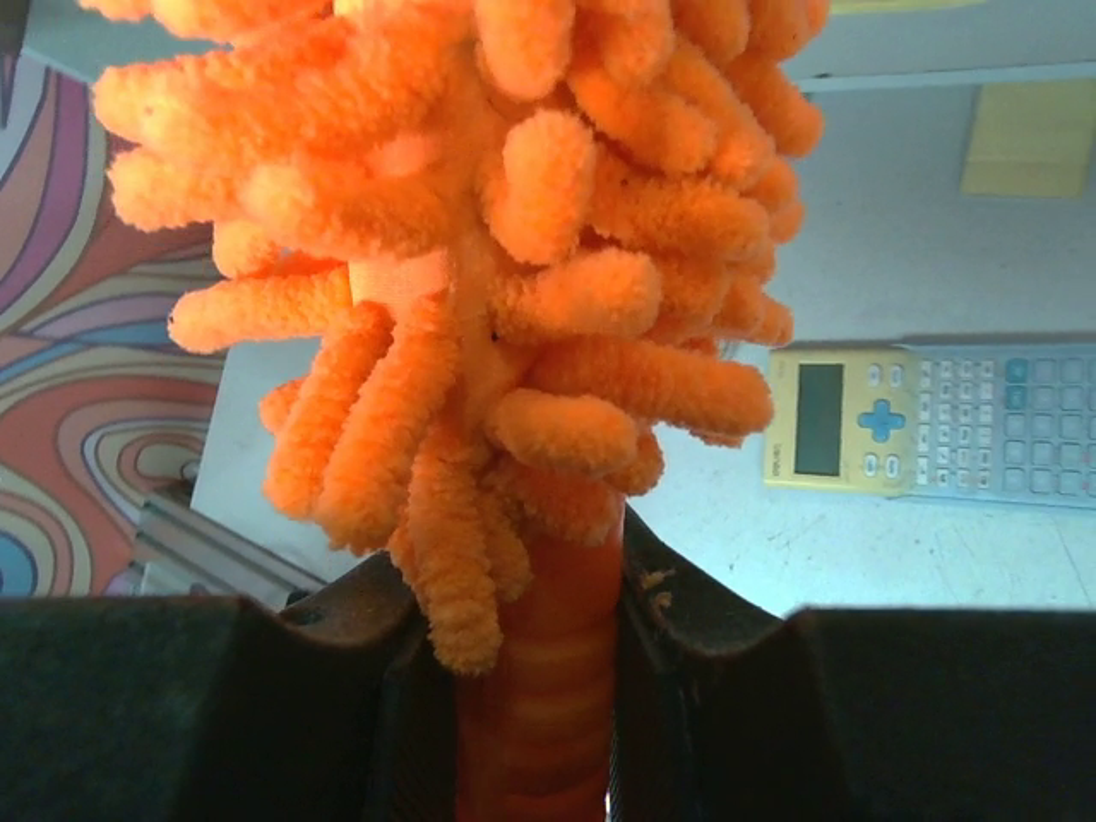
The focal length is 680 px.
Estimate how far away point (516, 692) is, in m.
0.092
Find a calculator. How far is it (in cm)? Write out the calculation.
Location: (990, 423)
Edges: (929, 345), (929, 497)
Apparent size = 497 - 345 = 152 px
Actual size: about 7.6 cm
Distance from the camera = focal length * actual size / apparent size = 680 * 7.6 / 152 = 34.0 cm
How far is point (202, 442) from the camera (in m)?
0.678
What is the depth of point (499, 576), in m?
0.083
